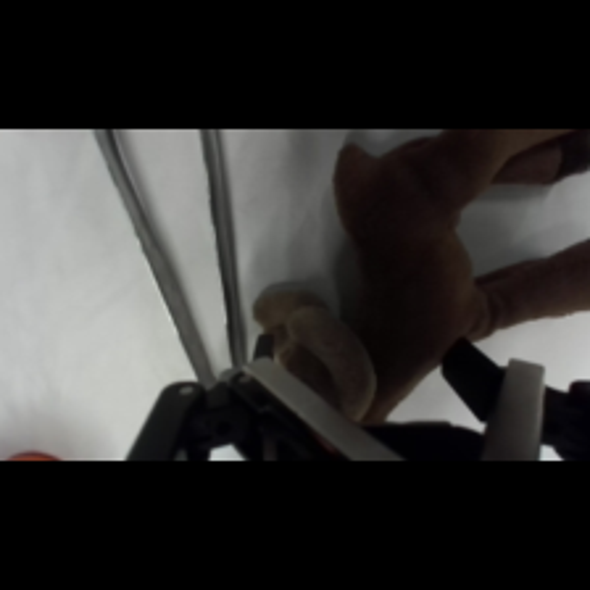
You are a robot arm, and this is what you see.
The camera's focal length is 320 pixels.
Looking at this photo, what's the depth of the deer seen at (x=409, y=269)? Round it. ~5in.
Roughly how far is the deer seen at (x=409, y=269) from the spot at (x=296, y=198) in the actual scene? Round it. ~3in.
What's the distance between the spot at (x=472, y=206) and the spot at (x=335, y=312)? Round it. ~4in.
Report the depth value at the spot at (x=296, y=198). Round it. ~6in.
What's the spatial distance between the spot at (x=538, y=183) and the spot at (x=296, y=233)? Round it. ~5in.
